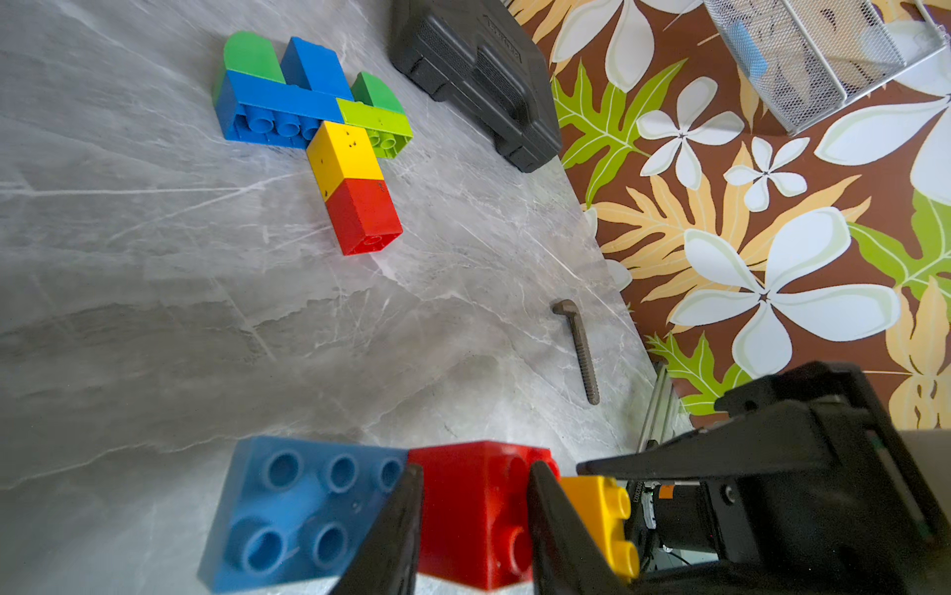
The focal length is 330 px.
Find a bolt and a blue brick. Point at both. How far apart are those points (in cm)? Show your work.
Bolt: pixel (579, 351), depth ~ 42.1 cm
Blue brick: pixel (298, 505), depth ~ 8.4 cm
Offset across the image ~ 17.9 cm
Depth offset = 42.1 - 8.4 = 33.7 cm
Straight-line distance = sqrt(offset across the image**2 + depth offset**2) = sqrt(17.9**2 + 33.7**2) = 38.2 cm
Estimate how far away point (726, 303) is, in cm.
56.5
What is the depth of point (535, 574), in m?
0.083
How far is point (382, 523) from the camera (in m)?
0.071
